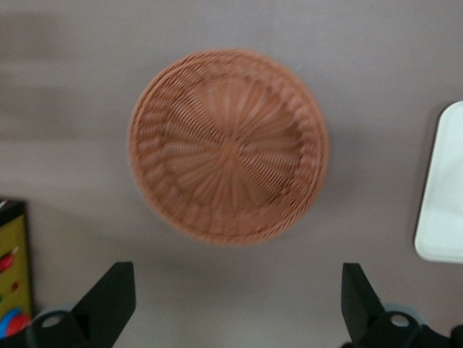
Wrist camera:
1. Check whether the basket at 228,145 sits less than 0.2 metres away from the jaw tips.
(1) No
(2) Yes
1
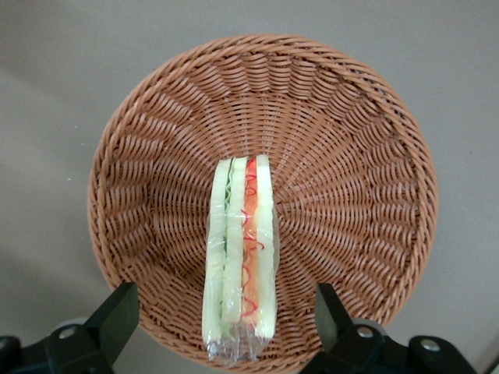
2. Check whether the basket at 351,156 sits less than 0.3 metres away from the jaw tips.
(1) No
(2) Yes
2
